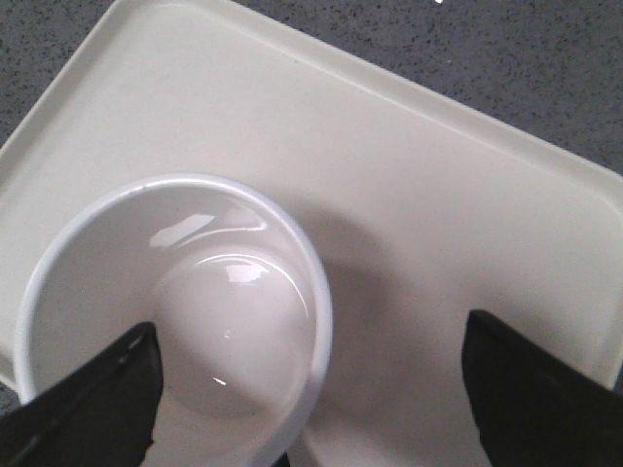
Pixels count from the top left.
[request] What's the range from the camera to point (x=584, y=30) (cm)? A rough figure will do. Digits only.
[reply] 27
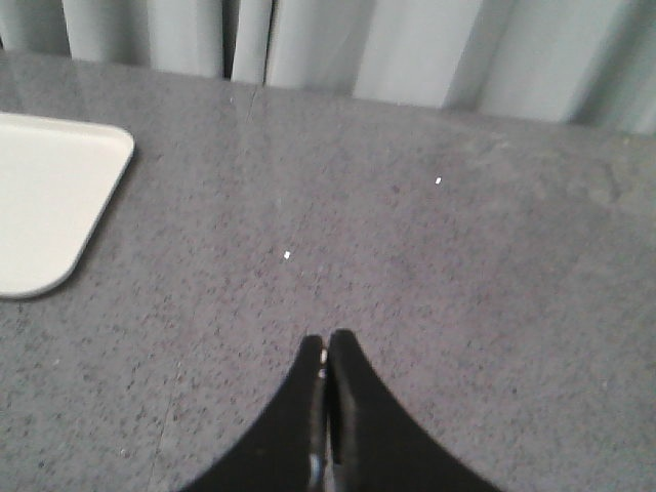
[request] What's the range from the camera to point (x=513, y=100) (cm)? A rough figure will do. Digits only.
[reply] 67
